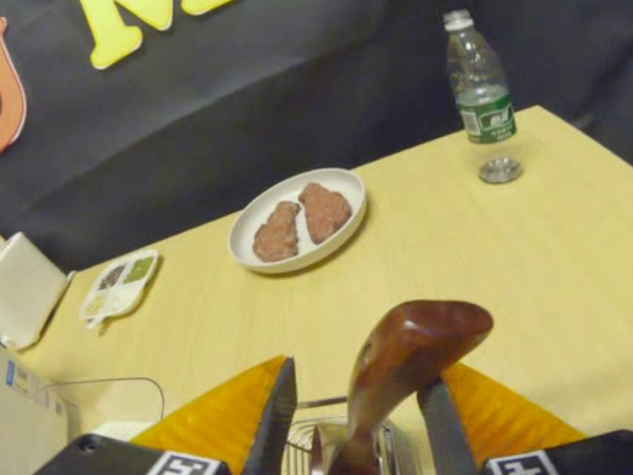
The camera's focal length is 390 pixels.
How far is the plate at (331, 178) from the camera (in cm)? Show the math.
Real size ≈ 19.9 cm
Edges: (232, 255), (364, 189)
Size in pixels = √((364 − 232)² + (255 − 189)²) = 148 px
Depth = focal length × real size ÷ size in pixels = 390 × 19.9 ÷ 148 = 52.4 cm
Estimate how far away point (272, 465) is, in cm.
8.4
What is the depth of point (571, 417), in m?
0.192
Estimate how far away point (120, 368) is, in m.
0.386
